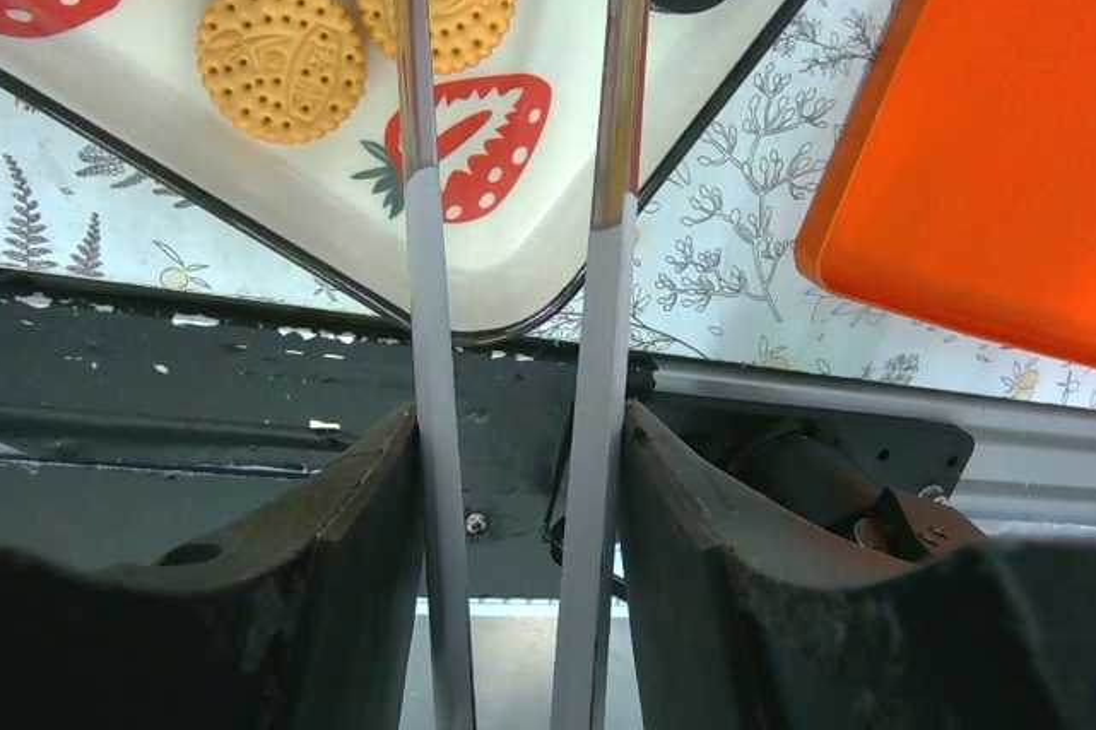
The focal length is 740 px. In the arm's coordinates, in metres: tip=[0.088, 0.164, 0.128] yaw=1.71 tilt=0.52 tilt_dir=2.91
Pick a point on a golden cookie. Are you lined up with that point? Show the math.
Golden cookie: pixel (281, 41)
Spot straight below the gripper: (455, 248)
Gap right in the picture ~ -0.049 m
Gap up in the picture ~ 0.069 m
Picture right, in the arm's axes = (cos(yaw), sin(yaw)) = (cos(1.71), sin(1.71)) = (-0.139, 0.990)
Picture up, in the arm's axes = (-sin(yaw), cos(yaw)) = (-0.990, -0.139)
Move = gap right * picture right + gap up * picture up = -0.049 * (-0.139, 0.990) + 0.069 * (-0.990, -0.139) = (-0.061, -0.058) m
Goal = tip + move = (0.088, 0.164) + (-0.061, -0.058) = (0.027, 0.106) m
Length of the move = sqrt((-0.061)**2 + (-0.058)**2) = 0.084 m
Lined up (within 0.02 m)? 0.084 >= 0.02, so no
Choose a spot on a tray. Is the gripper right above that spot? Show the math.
Tray: pixel (110, 72)
Spot straight below the gripper: (455, 248)
Gap right in the picture ~ -0.099 m
Gap up in the picture ~ 0.061 m
Picture right, in the arm's axes = (cos(yaw), sin(yaw)) = (cos(1.71), sin(1.71)) = (-0.139, 0.990)
Picture up, in the arm's axes = (-sin(yaw), cos(yaw)) = (-0.990, -0.139)
Move = gap right * picture right + gap up * picture up = -0.099 * (-0.139, 0.990) + 0.061 * (-0.990, -0.139) = (-0.047, -0.106) m
Goal = tip + move = (0.088, 0.164) + (-0.047, -0.106) = (0.041, 0.058) m
Length of the move = sqrt((-0.047)**2 + (-0.106)**2) = 0.116 m
Lined up (within 0.02 m)? 0.116 >= 0.02, so no
